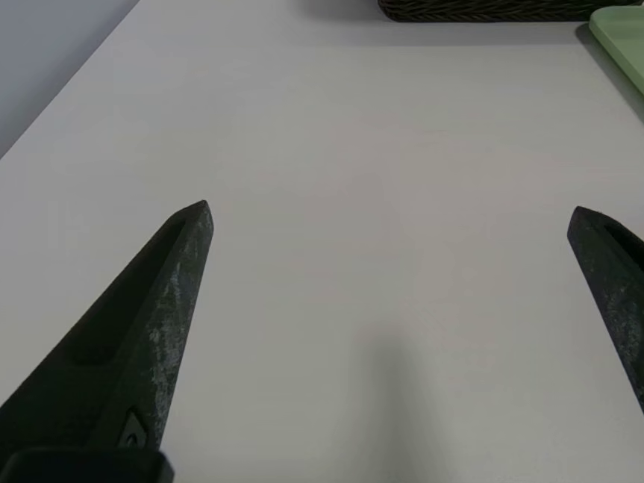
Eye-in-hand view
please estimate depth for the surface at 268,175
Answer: It's about 28.4 cm away.
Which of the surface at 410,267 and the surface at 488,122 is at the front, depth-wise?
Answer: It looks like the surface at 410,267 is nearer.
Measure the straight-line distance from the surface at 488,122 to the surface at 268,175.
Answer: Roughly 14.8 cm.
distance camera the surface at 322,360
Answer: The depth is 19.6 cm.
